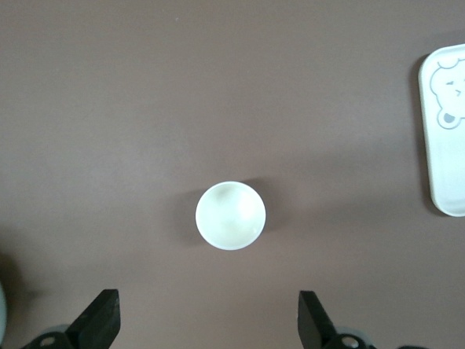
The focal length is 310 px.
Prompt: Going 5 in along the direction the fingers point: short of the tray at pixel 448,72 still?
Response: yes

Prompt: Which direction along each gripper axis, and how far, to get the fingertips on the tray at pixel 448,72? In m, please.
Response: right: 0.300 m, then up: 0.198 m, then forward: 0.252 m

